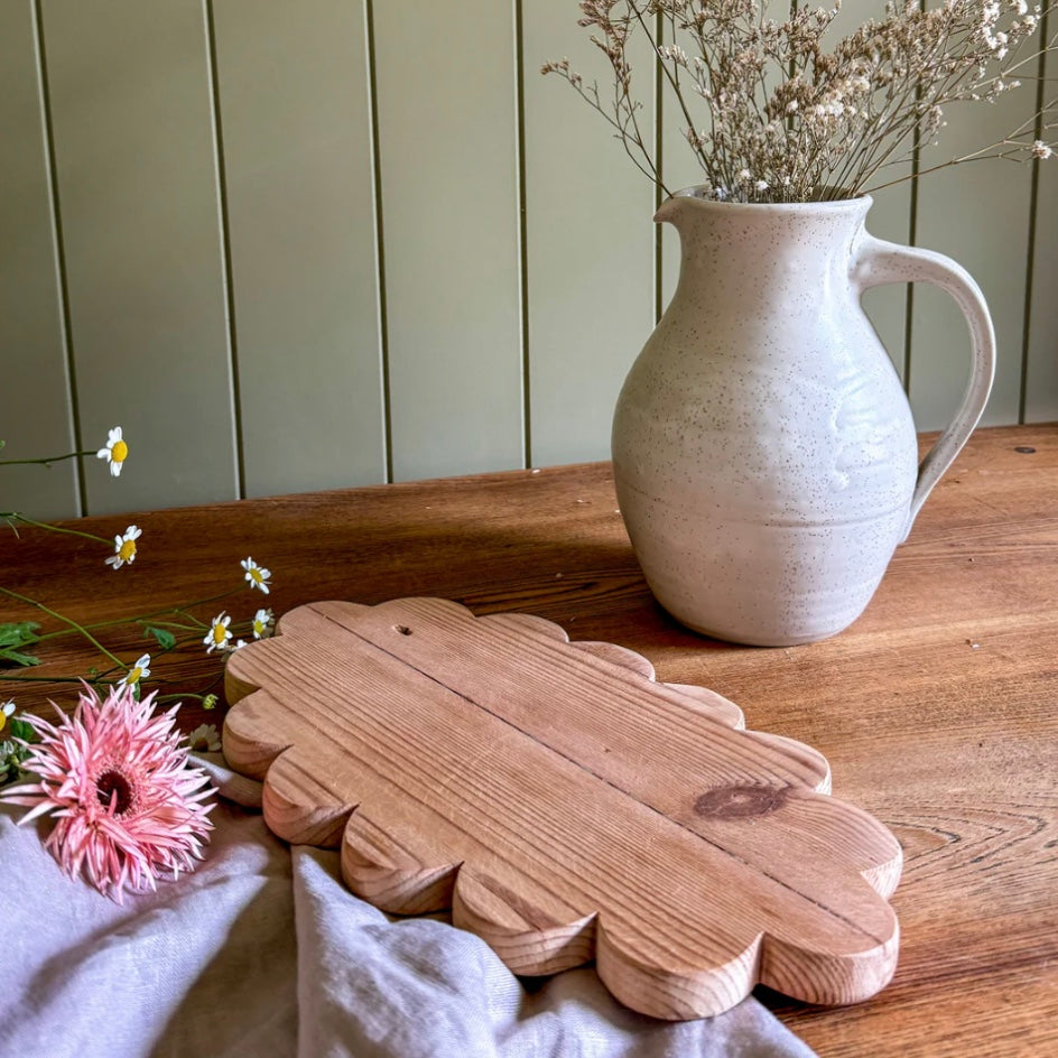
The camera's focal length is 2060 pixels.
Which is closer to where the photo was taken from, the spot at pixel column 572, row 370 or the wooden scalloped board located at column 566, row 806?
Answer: Pretty sure it's the wooden scalloped board located at column 566, row 806.
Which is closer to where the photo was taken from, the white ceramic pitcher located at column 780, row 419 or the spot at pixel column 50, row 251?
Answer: Pretty sure it's the white ceramic pitcher located at column 780, row 419.
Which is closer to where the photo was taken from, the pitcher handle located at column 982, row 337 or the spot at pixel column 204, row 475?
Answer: Pretty sure it's the pitcher handle located at column 982, row 337.
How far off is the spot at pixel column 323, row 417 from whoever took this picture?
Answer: 1.40 m or so.
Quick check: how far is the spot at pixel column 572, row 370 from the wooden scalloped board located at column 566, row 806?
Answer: Best guess: 0.56 m.
